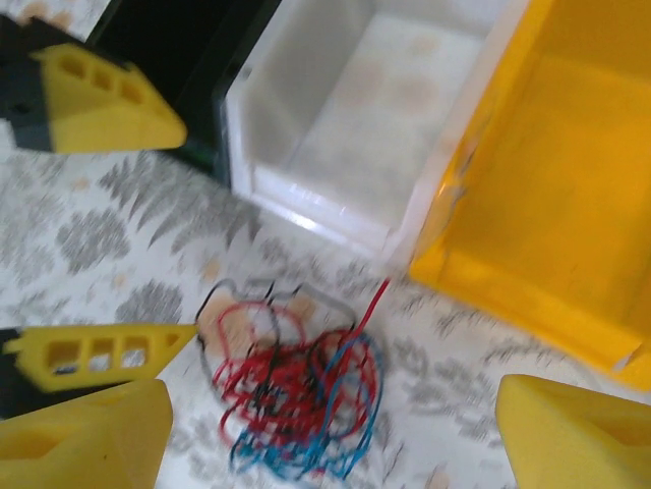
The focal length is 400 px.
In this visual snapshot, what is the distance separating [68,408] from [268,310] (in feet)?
0.618

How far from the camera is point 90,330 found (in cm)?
13.2

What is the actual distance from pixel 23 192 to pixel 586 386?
0.447 metres

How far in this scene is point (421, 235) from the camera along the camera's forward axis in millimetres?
191

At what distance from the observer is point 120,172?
12.75 inches

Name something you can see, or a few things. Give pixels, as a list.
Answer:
- cables [300,392]

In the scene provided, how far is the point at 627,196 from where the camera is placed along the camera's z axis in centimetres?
21.8

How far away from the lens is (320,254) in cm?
26.3

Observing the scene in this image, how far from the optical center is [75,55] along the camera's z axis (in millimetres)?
164

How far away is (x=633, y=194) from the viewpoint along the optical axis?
0.217 m

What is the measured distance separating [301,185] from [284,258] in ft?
0.204

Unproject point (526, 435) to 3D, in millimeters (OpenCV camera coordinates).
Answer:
(41, 40, 82)

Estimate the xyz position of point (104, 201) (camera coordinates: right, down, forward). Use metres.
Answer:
(-0.183, -0.035, 0.322)

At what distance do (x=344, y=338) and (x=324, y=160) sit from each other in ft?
0.396

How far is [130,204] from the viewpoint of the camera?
314mm

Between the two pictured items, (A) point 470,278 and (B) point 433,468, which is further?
(B) point 433,468

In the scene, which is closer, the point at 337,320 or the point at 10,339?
the point at 10,339
